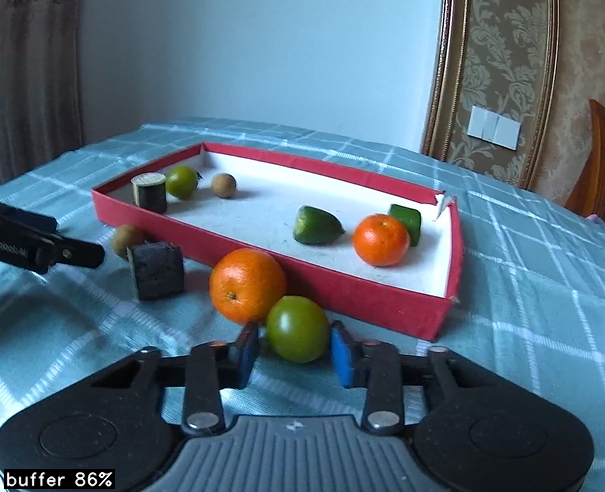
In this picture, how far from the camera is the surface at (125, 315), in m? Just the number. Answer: 0.166
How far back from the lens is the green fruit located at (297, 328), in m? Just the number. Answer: 0.140
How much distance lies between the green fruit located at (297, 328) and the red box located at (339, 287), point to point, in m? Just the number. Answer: 0.044
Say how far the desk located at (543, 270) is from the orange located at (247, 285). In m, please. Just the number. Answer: 0.317
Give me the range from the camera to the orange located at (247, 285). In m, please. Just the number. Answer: 0.155
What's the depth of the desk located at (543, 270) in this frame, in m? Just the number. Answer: 0.264
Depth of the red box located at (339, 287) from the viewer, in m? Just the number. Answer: 0.175
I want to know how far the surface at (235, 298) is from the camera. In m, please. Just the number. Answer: 0.156
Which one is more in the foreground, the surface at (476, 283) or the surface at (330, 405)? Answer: surface at (330, 405)
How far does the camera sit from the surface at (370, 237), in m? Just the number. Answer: 0.225
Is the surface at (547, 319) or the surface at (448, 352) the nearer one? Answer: surface at (448, 352)
